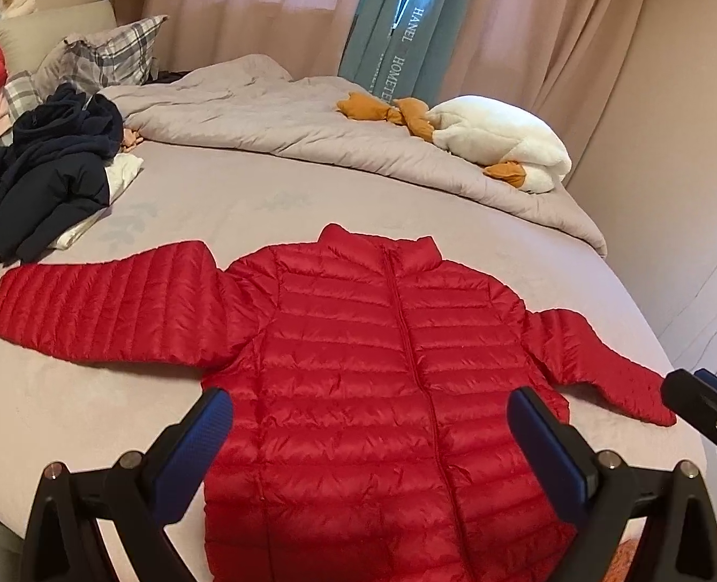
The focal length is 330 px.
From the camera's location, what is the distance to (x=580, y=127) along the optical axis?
1.254 m

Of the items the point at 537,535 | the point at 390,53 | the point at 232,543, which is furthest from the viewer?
the point at 390,53

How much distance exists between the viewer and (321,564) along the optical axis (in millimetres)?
186

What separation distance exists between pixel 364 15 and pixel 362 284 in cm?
126.4

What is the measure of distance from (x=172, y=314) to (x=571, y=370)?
1.614ft

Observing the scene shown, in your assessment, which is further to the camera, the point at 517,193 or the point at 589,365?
the point at 517,193

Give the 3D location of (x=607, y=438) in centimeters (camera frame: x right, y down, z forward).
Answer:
(36.5, 21.9, 34.5)

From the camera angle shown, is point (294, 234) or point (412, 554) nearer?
point (412, 554)

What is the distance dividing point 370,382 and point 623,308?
0.740 metres

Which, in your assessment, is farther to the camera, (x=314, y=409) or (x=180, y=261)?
(x=180, y=261)

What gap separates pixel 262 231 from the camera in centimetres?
50.8

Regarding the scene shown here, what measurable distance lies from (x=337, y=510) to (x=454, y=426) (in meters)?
0.143

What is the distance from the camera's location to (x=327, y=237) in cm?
47.6

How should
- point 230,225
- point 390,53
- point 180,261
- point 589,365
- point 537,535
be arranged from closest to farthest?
point 537,535 → point 180,261 → point 589,365 → point 230,225 → point 390,53

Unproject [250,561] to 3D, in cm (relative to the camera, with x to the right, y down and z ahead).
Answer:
(-8.6, 20.5, 17.7)

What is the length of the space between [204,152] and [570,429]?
83.9 cm

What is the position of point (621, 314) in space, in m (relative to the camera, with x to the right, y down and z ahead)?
(0.644, 0.054, 0.616)

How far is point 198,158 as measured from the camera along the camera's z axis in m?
0.656

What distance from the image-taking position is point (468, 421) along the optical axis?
30.5 cm

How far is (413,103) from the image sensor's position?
98.2cm

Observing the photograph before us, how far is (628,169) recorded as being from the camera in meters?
1.057

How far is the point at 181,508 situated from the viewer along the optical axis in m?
0.065

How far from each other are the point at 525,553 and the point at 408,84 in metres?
1.574
